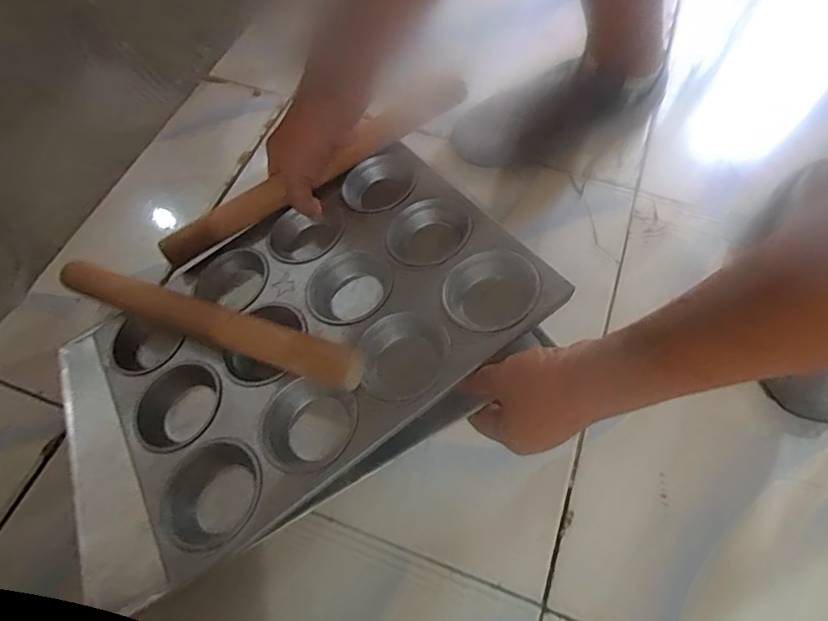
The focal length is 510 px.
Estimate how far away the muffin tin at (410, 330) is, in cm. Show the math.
Edge pixels: (160, 556), (573, 285)
True size ≈ 39.1 cm
Apparent size = √((573 − 160)² + (556 − 285)²) = 494 px
Distance from the camera = focal length × true size ÷ apparent size = 510 × 39.1 ÷ 494 = 40.4 cm
